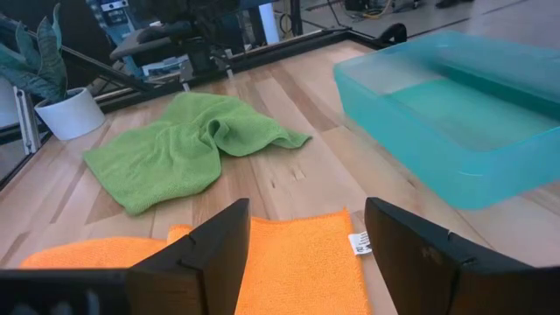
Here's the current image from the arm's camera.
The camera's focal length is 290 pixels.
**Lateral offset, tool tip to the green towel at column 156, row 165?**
7.5 in left.

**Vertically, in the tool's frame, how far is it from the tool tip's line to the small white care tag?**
3.5 in down.

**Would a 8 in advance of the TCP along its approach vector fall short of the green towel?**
Yes.

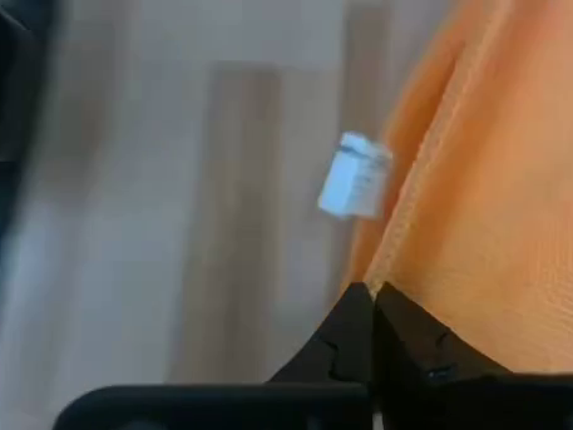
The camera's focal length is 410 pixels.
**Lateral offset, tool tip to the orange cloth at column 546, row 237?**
2.2 in right.

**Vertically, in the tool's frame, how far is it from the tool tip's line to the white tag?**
0.8 in up.

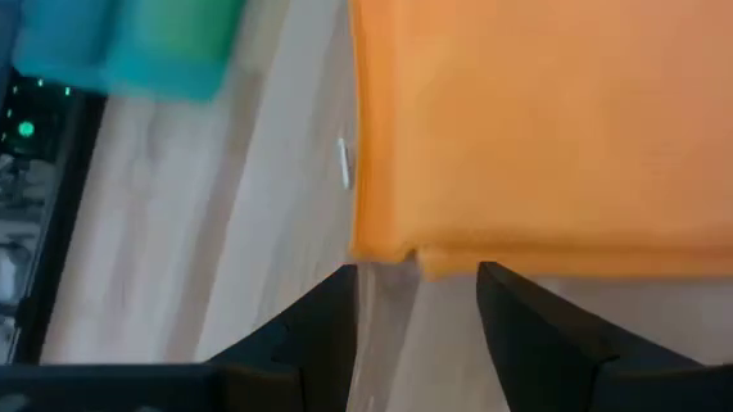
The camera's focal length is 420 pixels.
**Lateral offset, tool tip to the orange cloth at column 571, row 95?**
2.1 in right.

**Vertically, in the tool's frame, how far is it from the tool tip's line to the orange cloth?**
1.7 in up.

